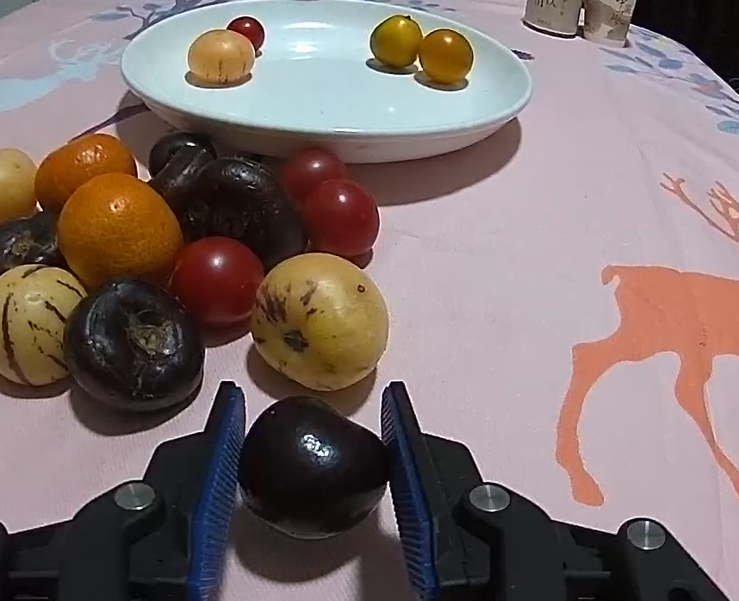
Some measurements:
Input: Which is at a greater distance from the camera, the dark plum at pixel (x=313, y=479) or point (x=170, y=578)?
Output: the dark plum at pixel (x=313, y=479)
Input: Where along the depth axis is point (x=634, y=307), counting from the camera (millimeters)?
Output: 204mm
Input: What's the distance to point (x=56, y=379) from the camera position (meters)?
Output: 0.145m
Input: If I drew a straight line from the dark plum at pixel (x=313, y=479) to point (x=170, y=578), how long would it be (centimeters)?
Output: 4.4cm
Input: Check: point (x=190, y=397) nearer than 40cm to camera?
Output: yes
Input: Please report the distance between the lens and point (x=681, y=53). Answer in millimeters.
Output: 540mm
